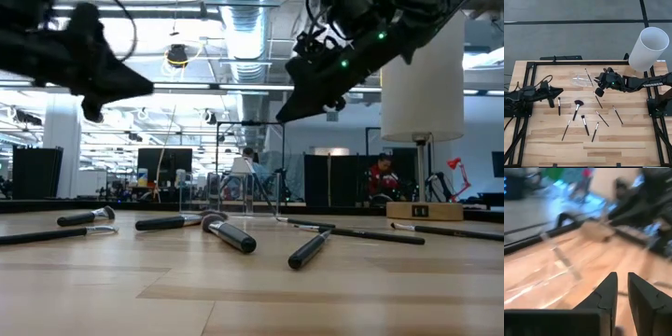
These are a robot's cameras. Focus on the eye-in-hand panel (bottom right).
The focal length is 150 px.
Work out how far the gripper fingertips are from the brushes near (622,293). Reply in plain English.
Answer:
Around 29.6 centimeters to the brushes near (622,293).
